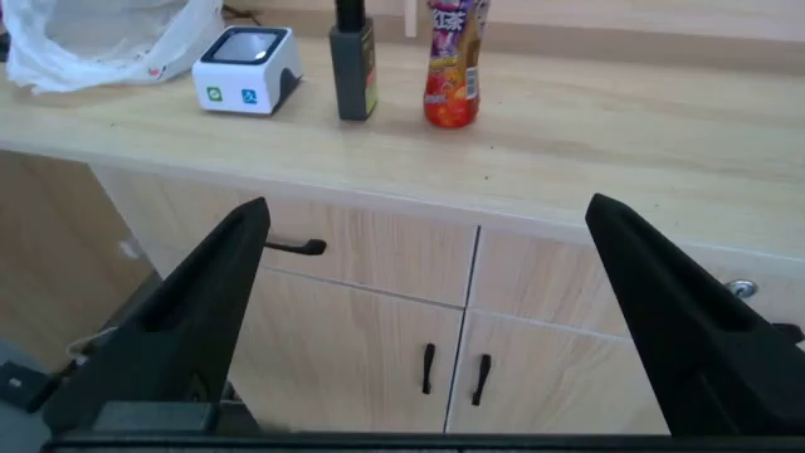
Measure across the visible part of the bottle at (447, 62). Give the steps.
True size ≈ 5.0 cm
Endpoints: (429, 61), (476, 64)
Size in the image = sqrt((476 - 429)^2 + (64 - 61)^2) = 47 px
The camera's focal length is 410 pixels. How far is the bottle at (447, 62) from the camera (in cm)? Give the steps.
Depth = focal length * true size / size in the image = 410 * 5.0 / 47 = 43.6 cm
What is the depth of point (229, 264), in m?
0.10
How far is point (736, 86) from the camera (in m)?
0.54
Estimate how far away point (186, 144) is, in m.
0.47
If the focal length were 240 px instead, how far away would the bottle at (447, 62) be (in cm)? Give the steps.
Depth = focal length * true size / size in the image = 240 * 5.0 / 47 = 25.5 cm
